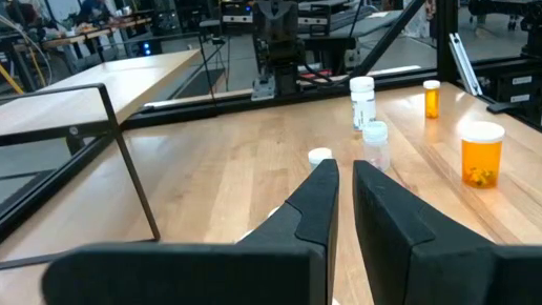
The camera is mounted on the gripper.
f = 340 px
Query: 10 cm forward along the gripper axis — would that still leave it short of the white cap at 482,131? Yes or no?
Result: yes
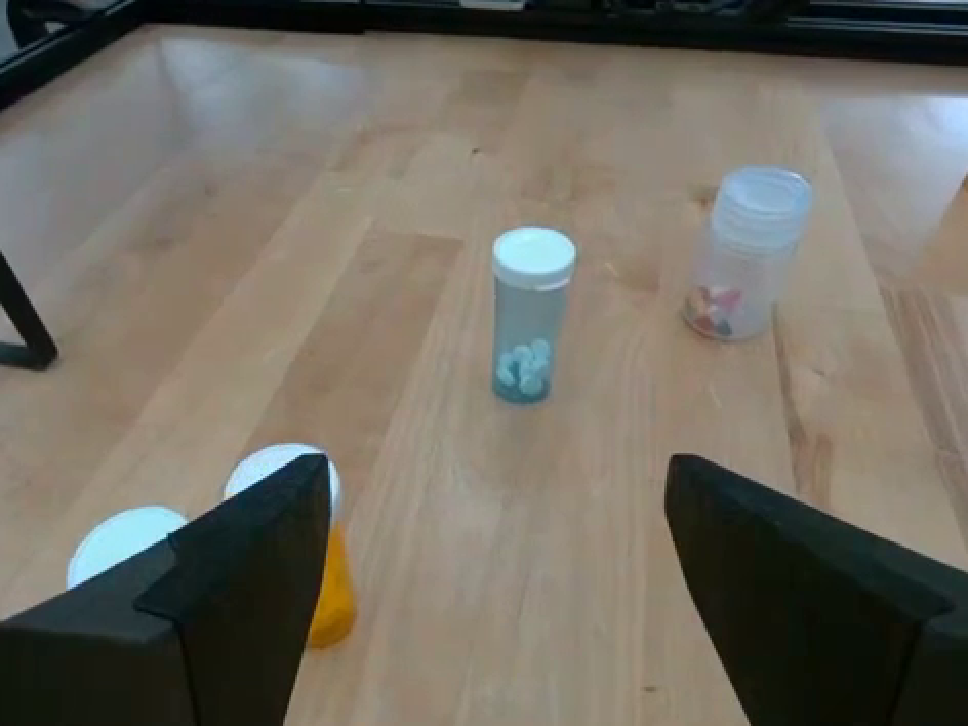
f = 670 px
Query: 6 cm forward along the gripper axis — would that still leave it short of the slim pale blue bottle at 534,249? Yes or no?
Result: yes
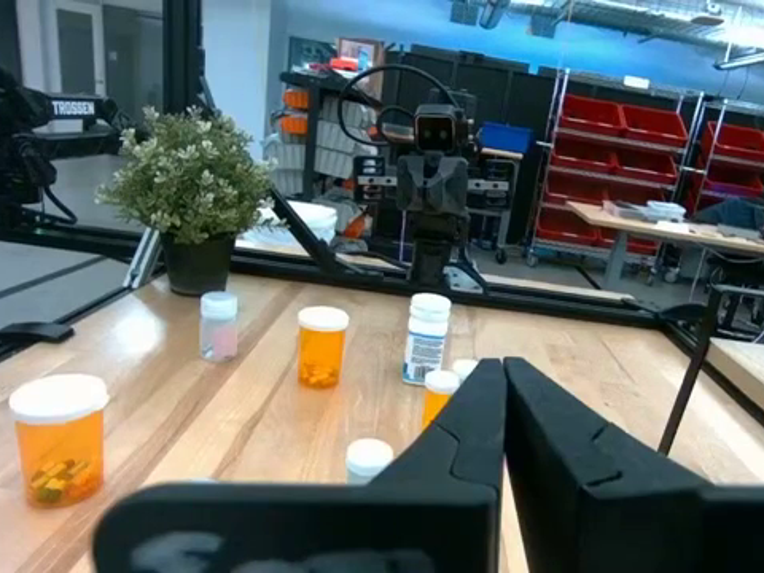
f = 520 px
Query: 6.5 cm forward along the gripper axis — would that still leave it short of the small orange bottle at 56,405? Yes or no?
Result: yes
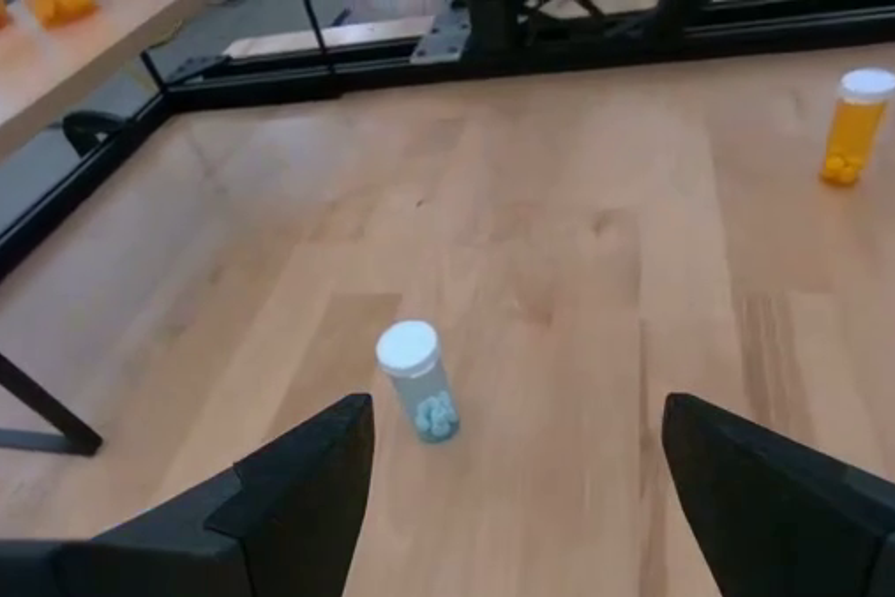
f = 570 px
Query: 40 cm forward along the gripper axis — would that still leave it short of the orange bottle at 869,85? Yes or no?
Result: no
